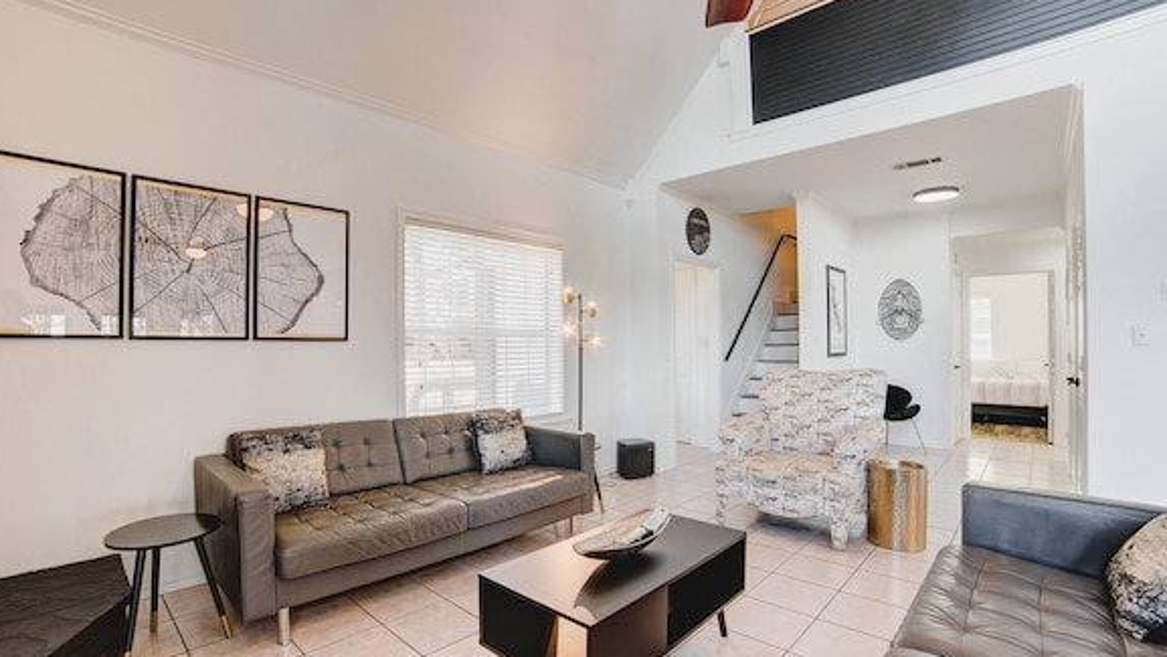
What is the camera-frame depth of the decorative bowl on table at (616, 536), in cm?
217.6
